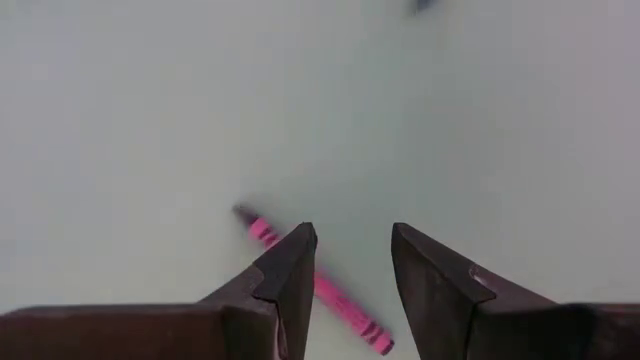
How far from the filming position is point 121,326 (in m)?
0.036

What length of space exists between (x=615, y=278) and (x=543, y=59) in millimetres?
109

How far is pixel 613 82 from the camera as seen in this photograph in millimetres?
148

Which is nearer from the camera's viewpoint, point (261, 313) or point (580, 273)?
point (261, 313)

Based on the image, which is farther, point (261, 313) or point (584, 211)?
point (584, 211)

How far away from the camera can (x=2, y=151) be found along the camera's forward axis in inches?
6.97

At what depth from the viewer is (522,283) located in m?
0.155

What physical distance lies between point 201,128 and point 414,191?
0.112 meters

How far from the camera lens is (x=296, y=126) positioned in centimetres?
16.2

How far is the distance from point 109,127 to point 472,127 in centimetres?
18.6

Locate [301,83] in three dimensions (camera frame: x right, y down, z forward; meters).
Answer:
(-0.011, -0.050, 0.162)

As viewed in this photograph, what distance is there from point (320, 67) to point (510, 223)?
120 millimetres

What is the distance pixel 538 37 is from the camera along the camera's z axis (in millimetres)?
152

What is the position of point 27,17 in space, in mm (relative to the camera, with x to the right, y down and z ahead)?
(-162, -91, 176)

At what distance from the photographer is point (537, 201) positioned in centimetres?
15.3

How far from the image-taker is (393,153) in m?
0.159
